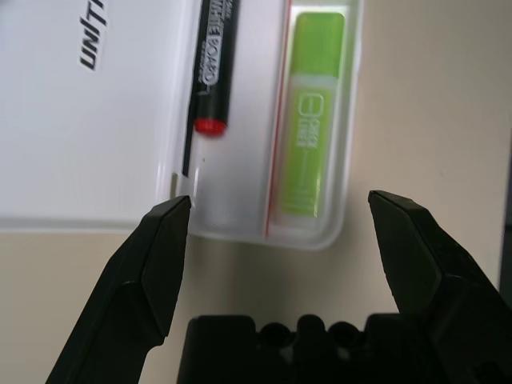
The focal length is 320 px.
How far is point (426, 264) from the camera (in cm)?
8.1
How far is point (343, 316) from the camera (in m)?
0.162
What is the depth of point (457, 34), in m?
0.166
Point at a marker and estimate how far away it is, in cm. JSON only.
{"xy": [209, 107], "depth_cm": 16.2}
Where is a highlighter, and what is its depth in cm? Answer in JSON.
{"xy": [315, 63], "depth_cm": 16.0}
